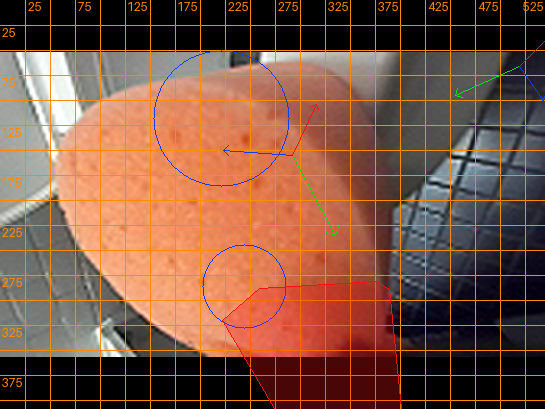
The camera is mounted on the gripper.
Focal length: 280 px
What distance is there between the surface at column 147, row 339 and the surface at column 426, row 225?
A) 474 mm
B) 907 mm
B
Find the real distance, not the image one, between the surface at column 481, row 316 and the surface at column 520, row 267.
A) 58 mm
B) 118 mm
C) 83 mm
B
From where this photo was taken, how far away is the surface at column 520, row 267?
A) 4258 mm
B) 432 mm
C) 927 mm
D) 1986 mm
B
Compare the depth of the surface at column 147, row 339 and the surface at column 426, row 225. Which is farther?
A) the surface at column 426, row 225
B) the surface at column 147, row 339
B
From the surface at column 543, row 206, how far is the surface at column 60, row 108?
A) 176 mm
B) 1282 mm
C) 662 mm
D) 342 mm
C
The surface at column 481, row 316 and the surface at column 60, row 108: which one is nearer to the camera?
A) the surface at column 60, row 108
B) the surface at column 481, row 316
A
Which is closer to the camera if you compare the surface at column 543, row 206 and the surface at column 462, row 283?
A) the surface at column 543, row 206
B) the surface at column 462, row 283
A
